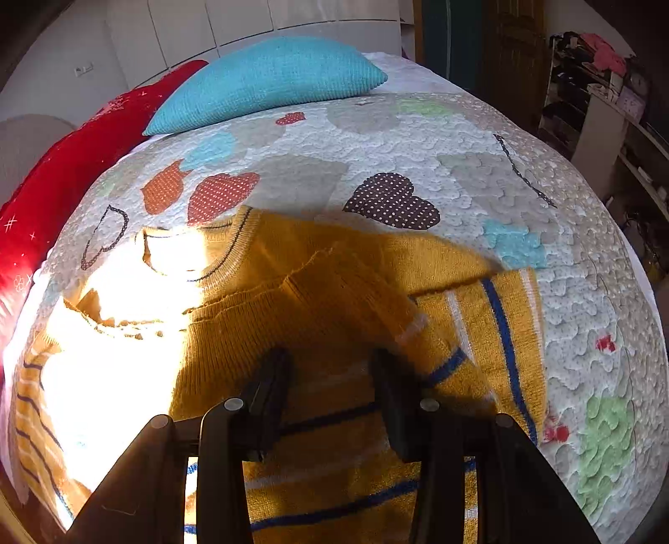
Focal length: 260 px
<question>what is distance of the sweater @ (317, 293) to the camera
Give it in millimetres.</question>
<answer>I'd estimate 123 mm.</answer>
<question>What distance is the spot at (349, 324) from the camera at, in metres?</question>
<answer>Its depth is about 0.120 m.</answer>
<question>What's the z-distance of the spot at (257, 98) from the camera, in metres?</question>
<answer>Depth: 0.323 m.</answer>
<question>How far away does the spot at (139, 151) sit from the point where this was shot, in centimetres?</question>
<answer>39.8 cm, roughly.</answer>
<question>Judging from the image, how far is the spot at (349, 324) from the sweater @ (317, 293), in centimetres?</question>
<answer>Approximately 2.1 cm.</answer>
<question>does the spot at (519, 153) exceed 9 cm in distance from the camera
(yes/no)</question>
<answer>yes</answer>
